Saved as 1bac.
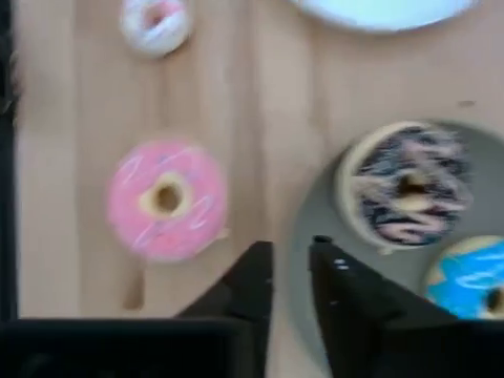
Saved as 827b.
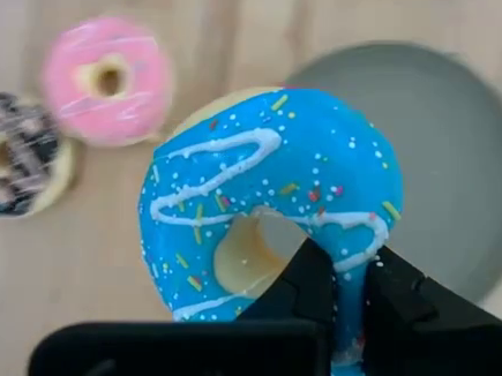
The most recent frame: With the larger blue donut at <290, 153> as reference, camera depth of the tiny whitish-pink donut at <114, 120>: farther.
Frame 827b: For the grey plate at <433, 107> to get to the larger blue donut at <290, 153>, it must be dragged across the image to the left.
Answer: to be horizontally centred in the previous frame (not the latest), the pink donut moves right.
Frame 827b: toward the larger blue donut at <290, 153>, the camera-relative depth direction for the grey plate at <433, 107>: closer
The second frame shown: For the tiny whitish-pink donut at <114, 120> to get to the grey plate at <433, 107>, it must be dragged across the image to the right.
